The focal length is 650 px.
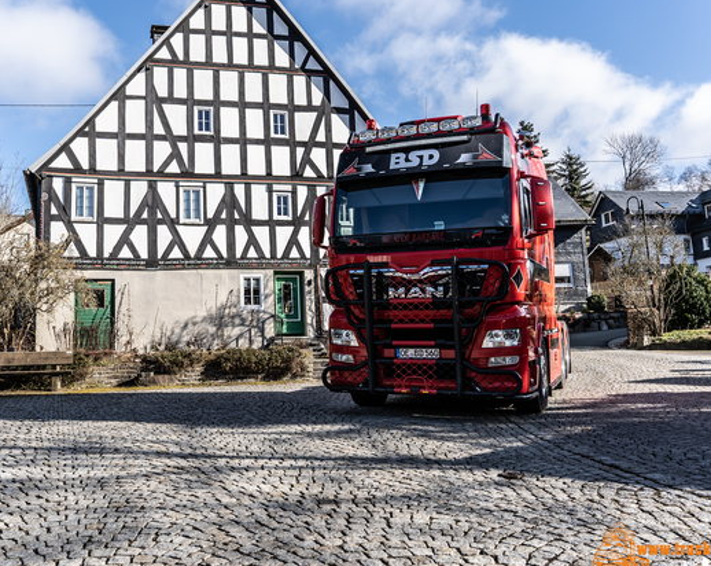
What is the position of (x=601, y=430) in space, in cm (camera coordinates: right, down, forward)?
(263, 157, 708)

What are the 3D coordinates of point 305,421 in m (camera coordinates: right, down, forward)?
(-0.64, 1.76, 8.44)

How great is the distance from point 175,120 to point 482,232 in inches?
626

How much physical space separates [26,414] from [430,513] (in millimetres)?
8075

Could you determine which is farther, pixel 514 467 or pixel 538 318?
pixel 538 318

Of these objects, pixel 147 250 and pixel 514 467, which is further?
pixel 147 250

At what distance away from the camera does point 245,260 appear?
68.2 feet

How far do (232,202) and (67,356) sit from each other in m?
8.39

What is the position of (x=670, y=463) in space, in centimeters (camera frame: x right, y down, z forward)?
(259, 148, 545)

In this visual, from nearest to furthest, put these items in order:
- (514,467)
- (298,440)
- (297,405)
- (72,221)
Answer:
(514,467)
(298,440)
(297,405)
(72,221)

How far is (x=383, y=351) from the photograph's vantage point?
7974mm

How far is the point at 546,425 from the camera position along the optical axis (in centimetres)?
755

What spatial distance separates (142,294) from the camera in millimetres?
19743

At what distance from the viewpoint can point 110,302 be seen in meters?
19.5

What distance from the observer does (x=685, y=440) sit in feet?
21.0

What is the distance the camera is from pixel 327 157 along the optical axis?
2212cm

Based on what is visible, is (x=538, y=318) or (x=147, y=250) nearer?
(x=538, y=318)

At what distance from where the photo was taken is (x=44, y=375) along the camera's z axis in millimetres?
14163

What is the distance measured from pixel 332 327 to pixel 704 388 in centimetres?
630

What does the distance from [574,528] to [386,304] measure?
4.26 m

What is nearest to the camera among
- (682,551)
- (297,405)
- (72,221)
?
(682,551)

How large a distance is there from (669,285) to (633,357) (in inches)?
276

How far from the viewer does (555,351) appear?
372 inches
